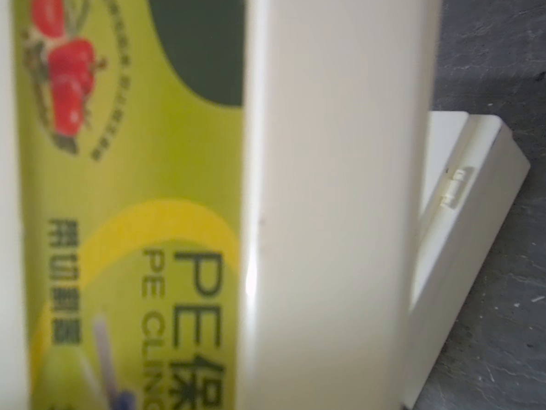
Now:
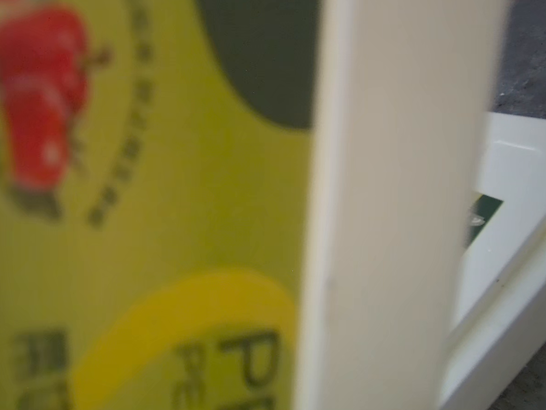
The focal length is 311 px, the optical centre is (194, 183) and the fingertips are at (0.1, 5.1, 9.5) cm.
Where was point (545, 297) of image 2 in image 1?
[451, 255]
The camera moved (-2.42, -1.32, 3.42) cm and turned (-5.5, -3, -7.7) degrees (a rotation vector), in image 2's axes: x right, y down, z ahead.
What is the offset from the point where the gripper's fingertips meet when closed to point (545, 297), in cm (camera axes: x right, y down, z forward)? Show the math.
Same point in image 1: (451, 255)
Lens distortion: small
Corrected for the turn = (451, 255) rotated by (5.5, 3, 7.7) degrees = (463, 262)
Parallax in x = 463 - 545 = -82 px
Pixels from centre = 463 - 194 = 269 px
Depth = (focal length * move right - pixels from centre * move ahead) / parallax = (311 * (-2.42) - 269 * 3.42) / (-82) = (-752.62 - 919.98) / (-82) = -1672.6 / (-82) = 20.4 cm
Right of the camera ≈ 23.2 cm
Down from the camera ≈ 7.0 cm
Offset = (right, down, depth) - fingertips = (23.2, 7.0, 20.4) - (0.1, 5.1, 9.5) = (23.1, 1.9, 10.9) cm
Is that point where the fingertips would close? no
